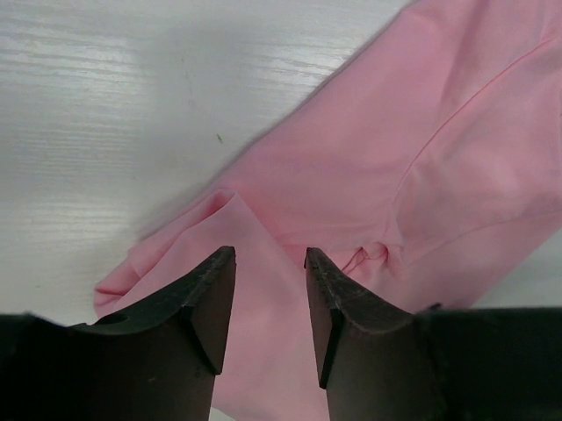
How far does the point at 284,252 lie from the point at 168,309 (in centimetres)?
13.5

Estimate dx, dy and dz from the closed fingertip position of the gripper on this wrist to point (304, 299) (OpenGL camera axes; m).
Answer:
(0.019, -0.038, -0.072)

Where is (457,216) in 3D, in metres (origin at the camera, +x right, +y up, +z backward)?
(0.127, -0.001, -0.249)

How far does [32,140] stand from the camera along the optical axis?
166mm

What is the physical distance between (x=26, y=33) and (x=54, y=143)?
4.8 cm

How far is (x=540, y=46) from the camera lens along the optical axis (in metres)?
0.210

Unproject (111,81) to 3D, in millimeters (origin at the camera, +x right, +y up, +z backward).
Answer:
(-83, 65, -166)

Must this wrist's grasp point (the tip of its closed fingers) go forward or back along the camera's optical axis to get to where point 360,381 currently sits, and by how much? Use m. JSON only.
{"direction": "back", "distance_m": 0.091}

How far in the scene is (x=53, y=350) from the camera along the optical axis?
0.037 meters

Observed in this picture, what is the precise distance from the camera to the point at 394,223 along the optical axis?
0.752 feet

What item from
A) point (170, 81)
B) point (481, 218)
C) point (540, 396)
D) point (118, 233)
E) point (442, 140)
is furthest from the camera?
point (481, 218)

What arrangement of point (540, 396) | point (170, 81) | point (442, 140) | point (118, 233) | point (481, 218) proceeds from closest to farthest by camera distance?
point (540, 396) < point (170, 81) < point (118, 233) < point (442, 140) < point (481, 218)

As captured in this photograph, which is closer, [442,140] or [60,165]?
[60,165]

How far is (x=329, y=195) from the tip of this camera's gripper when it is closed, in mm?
72

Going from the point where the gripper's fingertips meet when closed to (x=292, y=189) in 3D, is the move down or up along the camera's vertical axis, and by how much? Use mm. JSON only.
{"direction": "up", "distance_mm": 32}

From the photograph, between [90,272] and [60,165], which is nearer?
[60,165]

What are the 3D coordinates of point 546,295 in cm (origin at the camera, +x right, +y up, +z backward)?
(25.6, -7.8, -33.1)

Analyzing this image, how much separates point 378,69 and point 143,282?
178 millimetres

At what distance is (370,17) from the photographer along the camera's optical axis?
18.7 centimetres

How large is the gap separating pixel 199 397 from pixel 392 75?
186mm

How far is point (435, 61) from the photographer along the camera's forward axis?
0.199 m

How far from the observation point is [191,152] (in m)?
0.189

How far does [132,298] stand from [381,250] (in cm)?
16.1

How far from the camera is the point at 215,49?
0.567 feet

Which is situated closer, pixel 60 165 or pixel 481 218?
pixel 60 165

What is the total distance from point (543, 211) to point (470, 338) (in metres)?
0.322

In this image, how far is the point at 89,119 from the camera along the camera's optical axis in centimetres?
16.9
